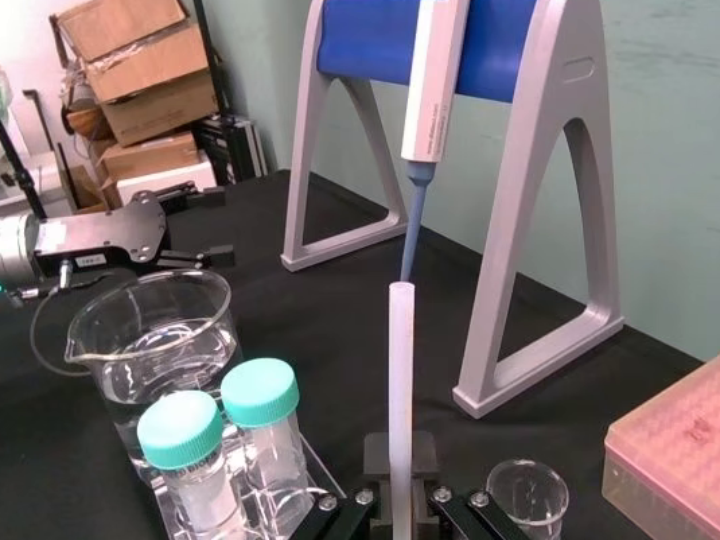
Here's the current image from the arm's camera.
- Tell me whether the spot at (498, 473) is closer to the camera than the spot at (598, 377). (yes/no)
- yes
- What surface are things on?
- A black tabletop.
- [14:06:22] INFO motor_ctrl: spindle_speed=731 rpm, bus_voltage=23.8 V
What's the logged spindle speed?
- 731 rpm
- Which one's nearer, the point seen at (400, 370) or the spot at (711, 185)?
- the point seen at (400, 370)
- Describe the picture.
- A gripper holds a thin white tube below a pipette hanging on a blue and grey stand, with a glass beaker, two teal-capped tubes, a small glass cup and a pink-lidded box on a black table, and another robot arm and cardboard boxes behind.
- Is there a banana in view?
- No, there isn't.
- The spot at (28, 399) — depth?
- about 43.9 centimetres
